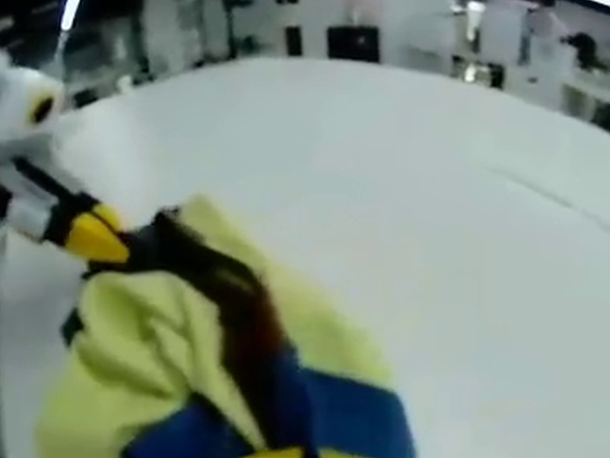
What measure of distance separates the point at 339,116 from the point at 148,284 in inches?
20.37

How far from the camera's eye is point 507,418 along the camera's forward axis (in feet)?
0.506

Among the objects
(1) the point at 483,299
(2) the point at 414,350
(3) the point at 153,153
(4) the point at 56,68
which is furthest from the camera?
(4) the point at 56,68

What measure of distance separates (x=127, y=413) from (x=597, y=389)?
287 millimetres

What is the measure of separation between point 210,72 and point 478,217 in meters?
1.517

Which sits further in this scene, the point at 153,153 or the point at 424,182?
the point at 153,153

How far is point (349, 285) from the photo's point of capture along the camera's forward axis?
10.04 inches

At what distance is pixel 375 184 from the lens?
0.390m

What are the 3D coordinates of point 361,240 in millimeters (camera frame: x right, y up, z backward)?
(49, -9, -303)

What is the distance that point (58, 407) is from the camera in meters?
0.153

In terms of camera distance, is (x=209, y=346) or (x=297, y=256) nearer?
(x=209, y=346)

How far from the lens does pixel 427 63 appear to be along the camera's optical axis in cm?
265.8

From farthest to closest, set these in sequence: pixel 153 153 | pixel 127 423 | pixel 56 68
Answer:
pixel 56 68 > pixel 153 153 > pixel 127 423

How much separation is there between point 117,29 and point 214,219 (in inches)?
238.36

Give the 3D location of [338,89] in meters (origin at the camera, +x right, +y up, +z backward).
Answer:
(0.084, 0.362, -0.862)

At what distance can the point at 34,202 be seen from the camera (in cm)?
21.2

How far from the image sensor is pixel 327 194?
37.5cm

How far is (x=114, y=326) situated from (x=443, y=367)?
20.4 cm

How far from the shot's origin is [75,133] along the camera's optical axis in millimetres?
872

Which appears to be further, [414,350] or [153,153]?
[153,153]

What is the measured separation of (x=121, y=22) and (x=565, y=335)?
20.645 feet

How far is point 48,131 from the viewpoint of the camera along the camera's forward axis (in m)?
0.226

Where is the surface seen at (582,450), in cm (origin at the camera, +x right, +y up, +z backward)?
(16.0, -11.6, -12.5)
